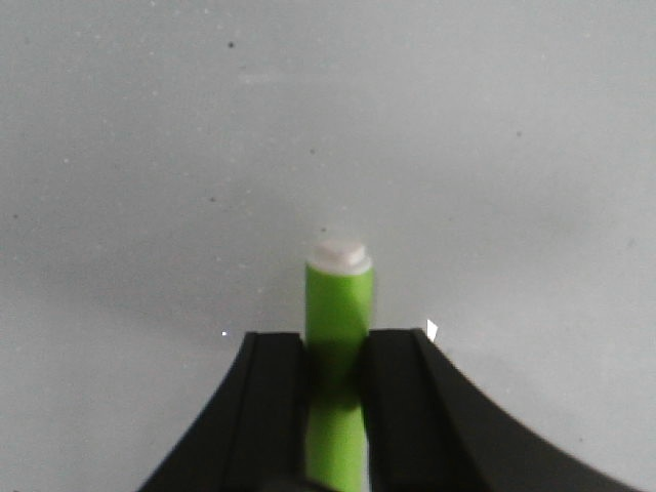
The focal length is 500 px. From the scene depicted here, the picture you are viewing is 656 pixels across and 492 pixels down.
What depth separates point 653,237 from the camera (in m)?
0.128

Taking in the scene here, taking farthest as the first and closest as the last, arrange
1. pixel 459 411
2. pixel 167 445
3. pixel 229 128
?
pixel 167 445 > pixel 229 128 > pixel 459 411

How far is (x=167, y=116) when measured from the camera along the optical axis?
118 millimetres

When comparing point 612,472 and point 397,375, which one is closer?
point 397,375

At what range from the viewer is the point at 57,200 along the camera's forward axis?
122 millimetres

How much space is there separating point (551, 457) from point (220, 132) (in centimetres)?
9.2

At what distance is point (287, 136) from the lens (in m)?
0.120

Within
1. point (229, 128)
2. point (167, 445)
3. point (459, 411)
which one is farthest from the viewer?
point (167, 445)

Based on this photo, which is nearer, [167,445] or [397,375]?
[397,375]

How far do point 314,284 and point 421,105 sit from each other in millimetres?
49

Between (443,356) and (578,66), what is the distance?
0.074 metres

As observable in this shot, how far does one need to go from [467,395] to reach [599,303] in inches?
2.56

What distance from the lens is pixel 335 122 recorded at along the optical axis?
4.69 inches

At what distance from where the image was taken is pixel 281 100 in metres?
0.118

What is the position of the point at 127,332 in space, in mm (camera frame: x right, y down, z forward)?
(-51, 25, 131)

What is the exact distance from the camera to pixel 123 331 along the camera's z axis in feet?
0.429

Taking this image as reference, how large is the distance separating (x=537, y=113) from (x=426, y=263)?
0.044m

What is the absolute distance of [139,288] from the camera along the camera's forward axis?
0.420 feet

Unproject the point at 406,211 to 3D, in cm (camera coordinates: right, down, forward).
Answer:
(2.0, -0.6, 12.5)

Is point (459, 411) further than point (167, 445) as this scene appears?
No

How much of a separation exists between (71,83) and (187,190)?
3.4cm

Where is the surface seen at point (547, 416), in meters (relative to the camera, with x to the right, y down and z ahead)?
(0.061, 0.050, 0.140)

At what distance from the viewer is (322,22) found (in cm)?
11.4
